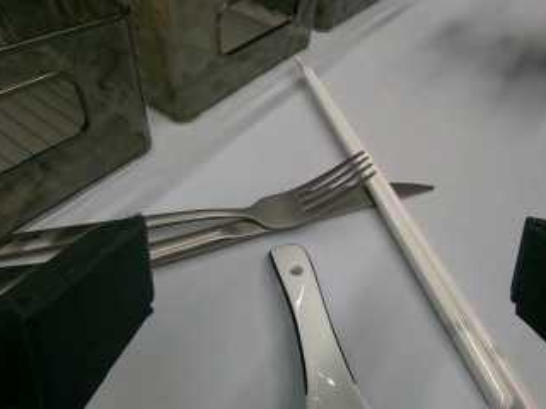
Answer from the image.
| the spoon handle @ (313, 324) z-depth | 146 millimeters. |
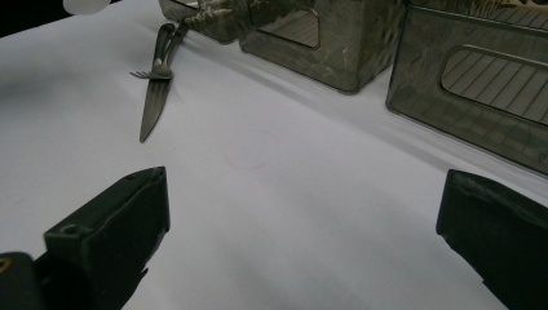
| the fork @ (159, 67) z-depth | 291 millimeters. |
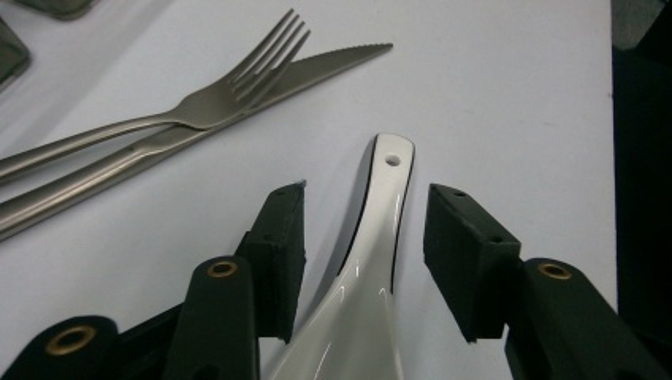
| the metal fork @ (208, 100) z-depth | 144 millimeters. |
